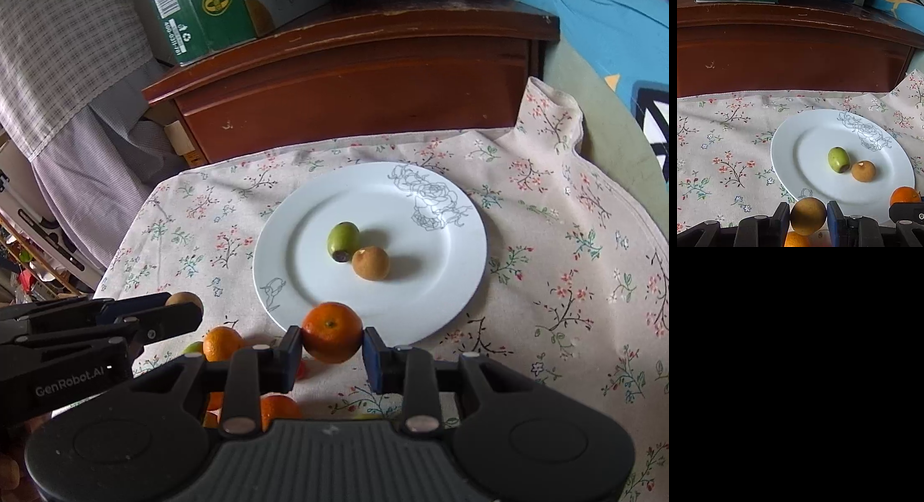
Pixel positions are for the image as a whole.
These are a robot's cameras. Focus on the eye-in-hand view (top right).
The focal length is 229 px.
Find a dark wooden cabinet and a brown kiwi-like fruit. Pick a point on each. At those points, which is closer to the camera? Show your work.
Dark wooden cabinet: at (785, 57), depth ≈ 33.6 cm
Brown kiwi-like fruit: at (808, 215), depth ≈ 14.5 cm
Comparison: 14.5 < 33.6
Answer: brown kiwi-like fruit
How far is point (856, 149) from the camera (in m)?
0.336
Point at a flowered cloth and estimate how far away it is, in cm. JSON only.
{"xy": [686, 155], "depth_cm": 27.0}
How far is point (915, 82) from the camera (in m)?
0.386
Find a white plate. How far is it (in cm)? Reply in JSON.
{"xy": [809, 180], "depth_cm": 27.8}
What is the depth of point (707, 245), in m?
0.073
